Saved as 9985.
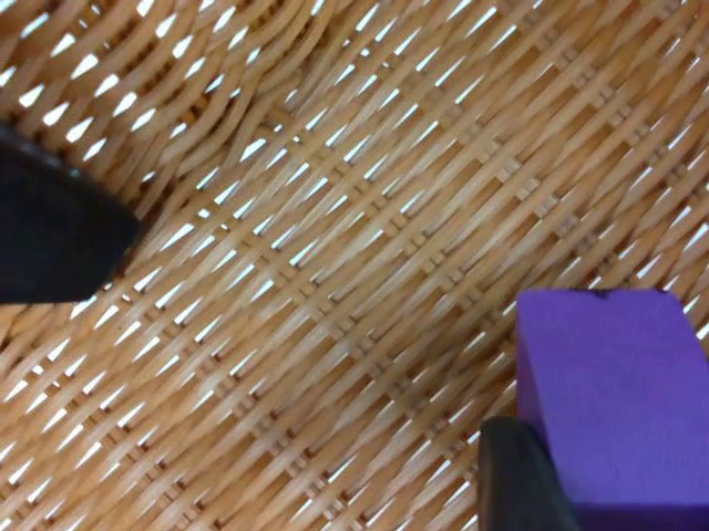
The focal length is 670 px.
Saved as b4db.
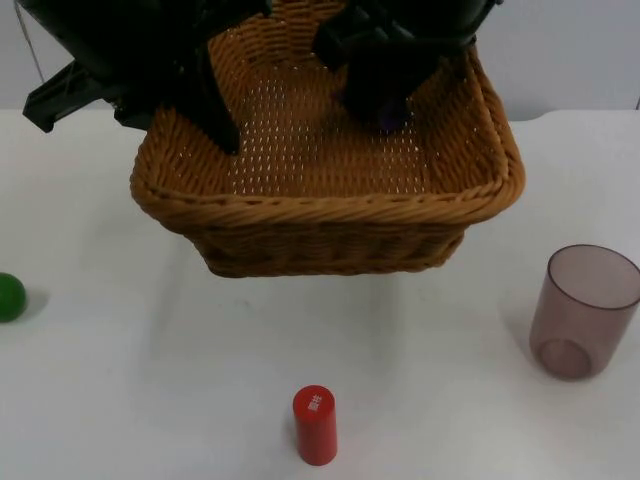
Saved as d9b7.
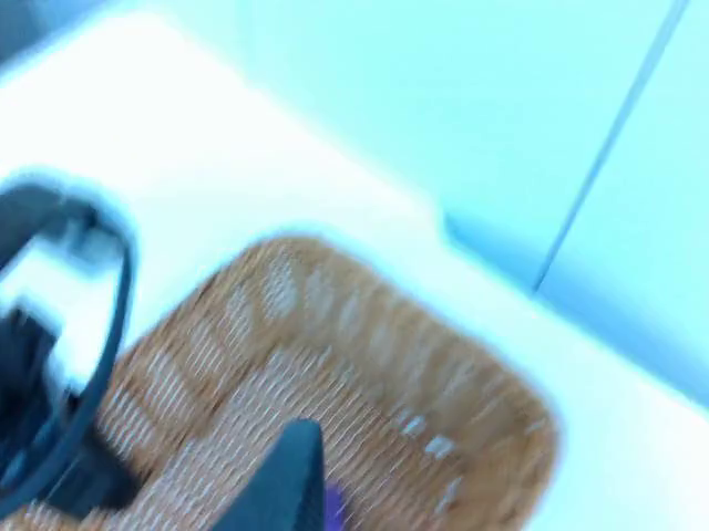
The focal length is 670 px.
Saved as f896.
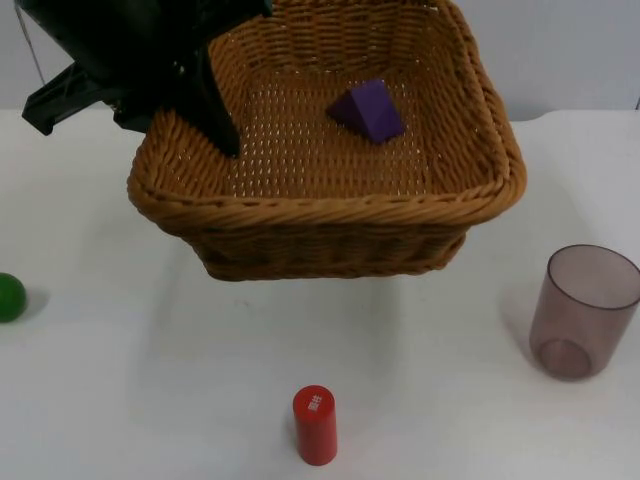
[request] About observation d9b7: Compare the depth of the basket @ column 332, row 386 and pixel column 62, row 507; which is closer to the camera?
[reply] pixel column 62, row 507
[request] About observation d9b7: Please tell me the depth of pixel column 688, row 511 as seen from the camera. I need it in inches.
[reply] 21.7 inches
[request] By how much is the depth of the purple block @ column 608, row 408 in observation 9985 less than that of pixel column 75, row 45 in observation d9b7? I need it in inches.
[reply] 28.4 inches
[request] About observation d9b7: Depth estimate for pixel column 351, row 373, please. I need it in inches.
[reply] 23.8 inches
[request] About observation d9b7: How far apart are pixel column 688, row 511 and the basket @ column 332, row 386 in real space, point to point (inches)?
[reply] 12.1 inches
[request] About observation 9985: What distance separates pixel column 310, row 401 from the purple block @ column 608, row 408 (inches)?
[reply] 2.3 inches
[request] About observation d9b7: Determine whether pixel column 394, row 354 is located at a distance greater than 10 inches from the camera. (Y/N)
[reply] Y
